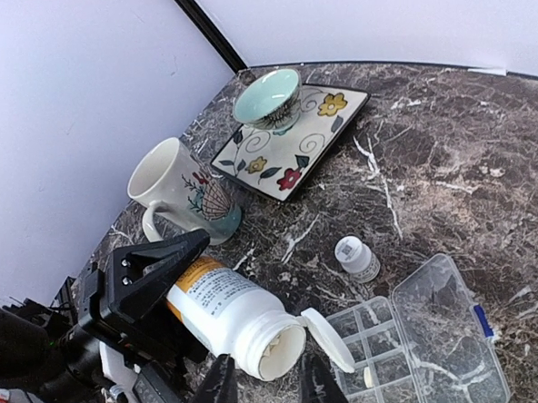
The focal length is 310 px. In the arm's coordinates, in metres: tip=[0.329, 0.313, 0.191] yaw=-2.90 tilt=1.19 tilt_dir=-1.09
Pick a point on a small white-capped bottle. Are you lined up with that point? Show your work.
Small white-capped bottle: at (354, 255)
Going straight down, the gripper lands at: (381, 391)
Error right in the picture ~ 0.004 m
Error up in the picture ~ 0.110 m
Picture right, in the arm's axes = (cos(yaw), sin(yaw)) = (cos(-2.90), sin(-2.90)) = (-0.971, -0.239)
Picture up, in the arm's axes = (-sin(yaw), cos(yaw)) = (0.239, -0.971)
Move = error right * picture right + error up * picture up = 0.004 * (-0.971, -0.239) + 0.110 * (0.239, -0.971) = (0.022, -0.108) m
Target = tip + move = (0.329, 0.313) + (0.022, -0.108) = (0.351, 0.205) m
Length of the move = sqrt(0.022**2 + (-0.108)**2) = 0.110 m
Lined up (within 0.02 m)? 0.110 >= 0.02, so no
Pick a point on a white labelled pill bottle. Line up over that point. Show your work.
White labelled pill bottle: at (235, 317)
Going straight down, the gripper lands at: (381, 391)
Error right in the picture ~ -0.040 m
Error up in the picture ~ 0.036 m
Picture right, in the arm's axes = (cos(yaw), sin(yaw)) = (cos(-2.90), sin(-2.90)) = (-0.971, -0.239)
Picture up, in the arm's axes = (-sin(yaw), cos(yaw)) = (0.239, -0.971)
Move = error right * picture right + error up * picture up = -0.040 * (-0.971, -0.239) + 0.036 * (0.239, -0.971) = (0.047, -0.025) m
Target = tip + move = (0.329, 0.313) + (0.047, -0.025) = (0.376, 0.288) m
Length of the move = sqrt(0.047**2 + (-0.025)**2) = 0.053 m
Lined up already (within 0.02 m)? 0.053 >= 0.02, so no
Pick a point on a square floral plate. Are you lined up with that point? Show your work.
Square floral plate: at (270, 162)
Going straight down, the gripper lands at: (381, 391)
Error right in the picture ~ -0.100 m
Error up in the picture ~ 0.317 m
Picture right, in the arm's axes = (cos(yaw), sin(yaw)) = (cos(-2.90), sin(-2.90)) = (-0.971, -0.239)
Picture up, in the arm's axes = (-sin(yaw), cos(yaw)) = (0.239, -0.971)
Move = error right * picture right + error up * picture up = -0.100 * (-0.971, -0.239) + 0.317 * (0.239, -0.971) = (0.173, -0.284) m
Target = tip + move = (0.329, 0.313) + (0.173, -0.284) = (0.502, 0.029) m
Length of the move = sqrt(0.173**2 + (-0.284)**2) = 0.333 m
Lined up (within 0.02 m)? 0.333 >= 0.02, so no
